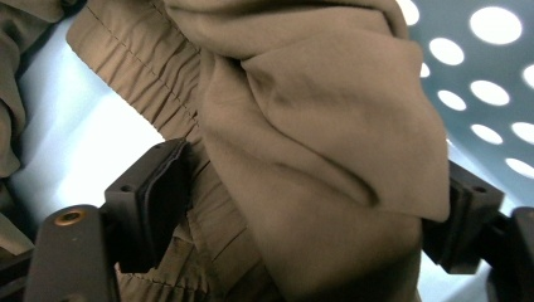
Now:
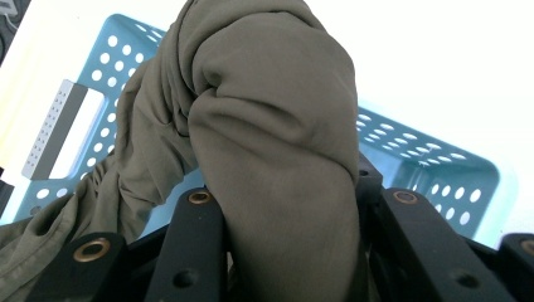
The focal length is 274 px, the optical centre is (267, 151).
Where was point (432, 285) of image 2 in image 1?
on the gripper
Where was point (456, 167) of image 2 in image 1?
out of view
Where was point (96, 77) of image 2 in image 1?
out of view
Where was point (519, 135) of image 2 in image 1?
out of view
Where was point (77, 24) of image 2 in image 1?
out of view
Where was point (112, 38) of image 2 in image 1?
out of view
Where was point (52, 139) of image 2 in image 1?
out of view
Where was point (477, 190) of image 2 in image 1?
out of view
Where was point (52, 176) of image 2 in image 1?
out of view
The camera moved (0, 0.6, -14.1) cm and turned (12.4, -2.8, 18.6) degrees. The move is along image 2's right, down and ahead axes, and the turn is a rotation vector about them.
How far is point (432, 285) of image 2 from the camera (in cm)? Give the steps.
Match in image 1: it moves with the camera, so can't triangulate
Depth by eye ≈ 4.8 cm
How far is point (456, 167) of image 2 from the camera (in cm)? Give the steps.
Match in image 1: out of view, so can't triangulate
Depth by eye ≈ 18.3 cm
